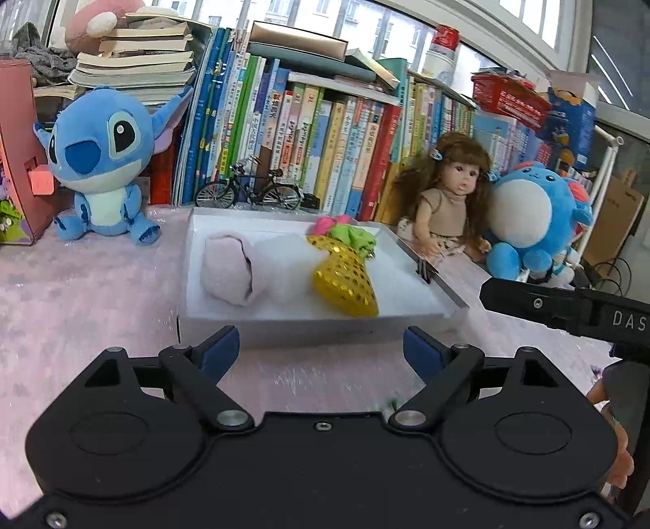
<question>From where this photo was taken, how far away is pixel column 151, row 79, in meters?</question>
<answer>0.320 m</answer>
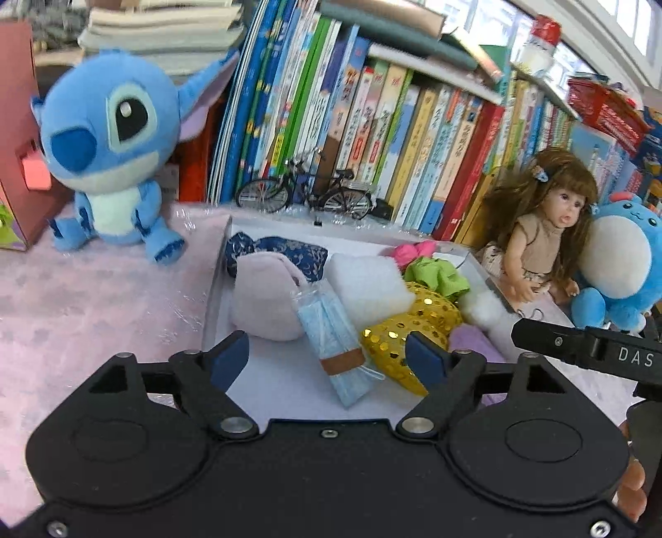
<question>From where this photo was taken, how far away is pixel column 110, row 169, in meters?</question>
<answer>0.191 m</answer>
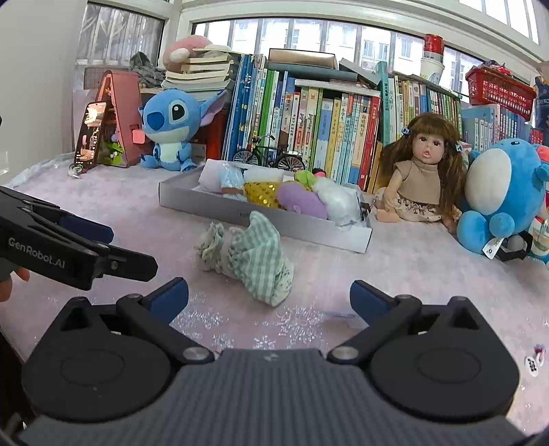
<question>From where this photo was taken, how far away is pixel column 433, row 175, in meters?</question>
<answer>0.431 m</answer>
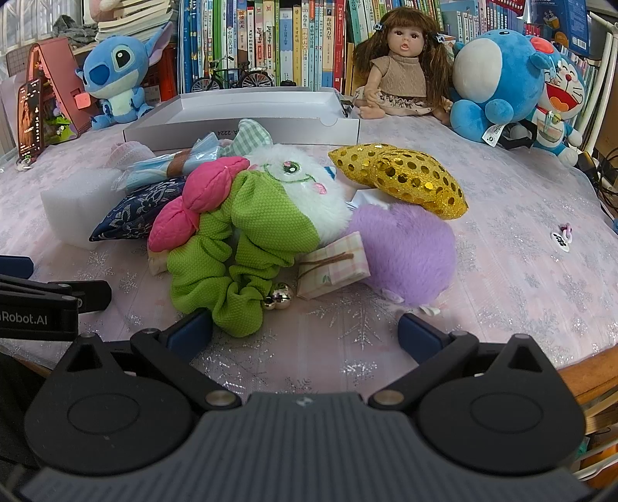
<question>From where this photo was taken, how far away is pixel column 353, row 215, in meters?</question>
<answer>0.176 m</answer>
